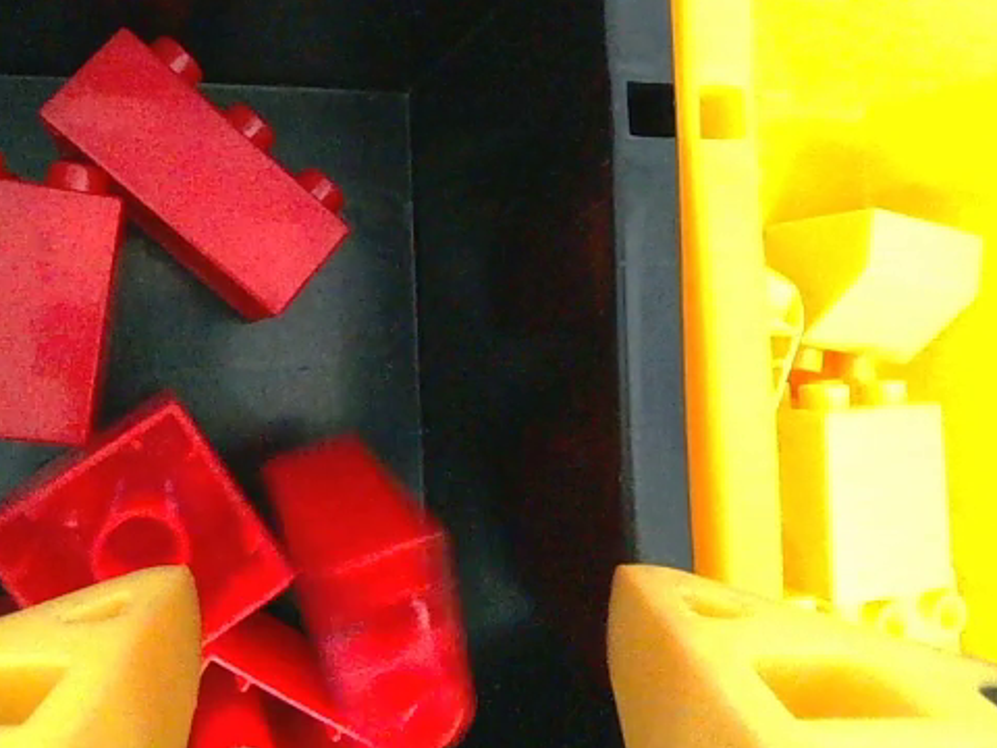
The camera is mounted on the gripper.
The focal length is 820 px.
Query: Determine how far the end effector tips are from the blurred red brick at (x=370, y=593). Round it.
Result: 2 centimetres
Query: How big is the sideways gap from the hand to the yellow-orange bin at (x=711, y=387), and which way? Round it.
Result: Right by 4 centimetres
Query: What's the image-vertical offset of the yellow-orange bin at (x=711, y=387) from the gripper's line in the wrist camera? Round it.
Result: Up by 2 centimetres
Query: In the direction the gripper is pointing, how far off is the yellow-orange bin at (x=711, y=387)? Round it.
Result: 2 centimetres
